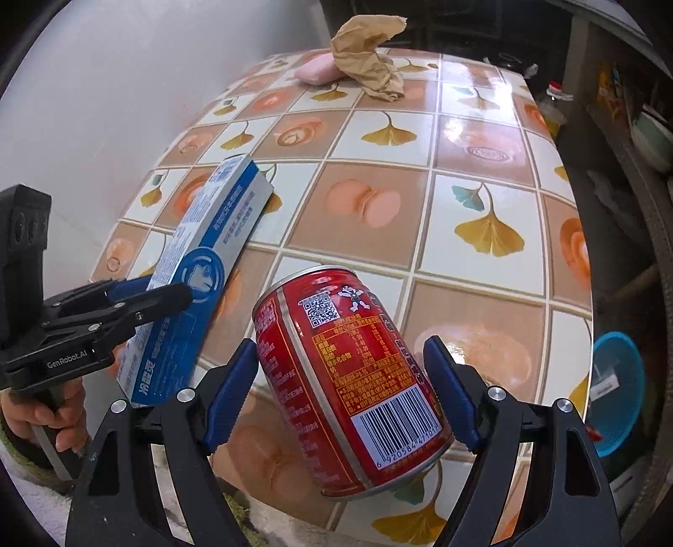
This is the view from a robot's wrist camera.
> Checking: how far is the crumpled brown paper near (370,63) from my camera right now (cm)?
24.8 cm
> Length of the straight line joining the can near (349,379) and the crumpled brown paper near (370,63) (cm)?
35.1 cm
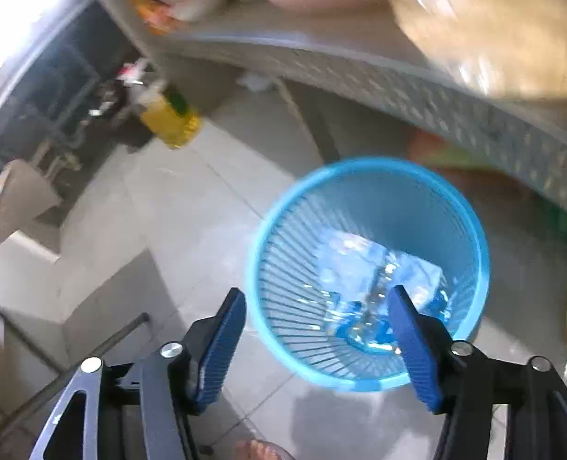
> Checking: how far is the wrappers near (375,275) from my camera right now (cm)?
32.1 cm
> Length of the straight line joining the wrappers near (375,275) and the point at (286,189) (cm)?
35.0 cm
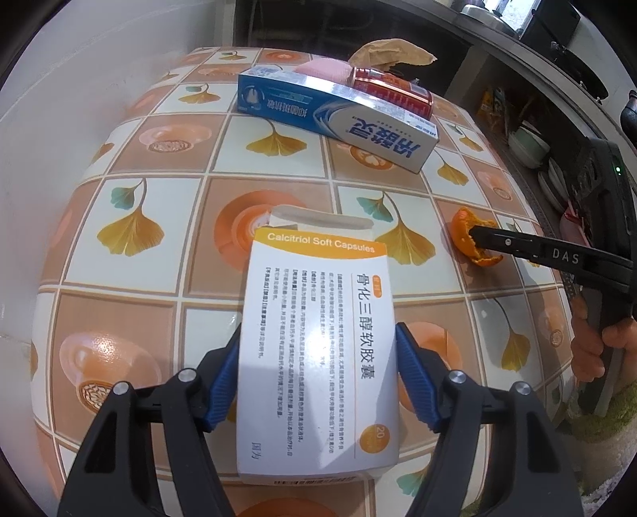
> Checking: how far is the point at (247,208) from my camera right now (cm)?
15.6 cm
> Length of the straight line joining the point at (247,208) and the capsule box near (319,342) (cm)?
10.7 cm
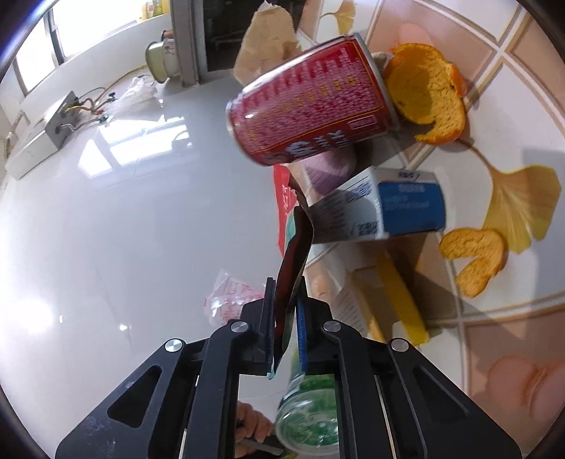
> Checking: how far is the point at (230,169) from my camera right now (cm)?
54.5 cm
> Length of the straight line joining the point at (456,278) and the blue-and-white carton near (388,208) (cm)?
6.1 cm
